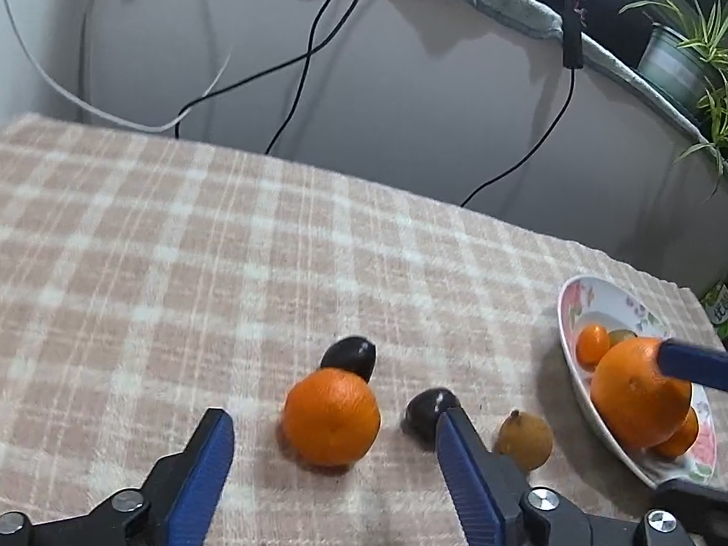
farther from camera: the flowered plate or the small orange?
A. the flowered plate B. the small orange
A. the flowered plate
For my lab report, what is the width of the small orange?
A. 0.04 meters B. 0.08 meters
A. 0.04 meters
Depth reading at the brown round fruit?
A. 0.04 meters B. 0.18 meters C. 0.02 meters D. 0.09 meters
B. 0.18 meters
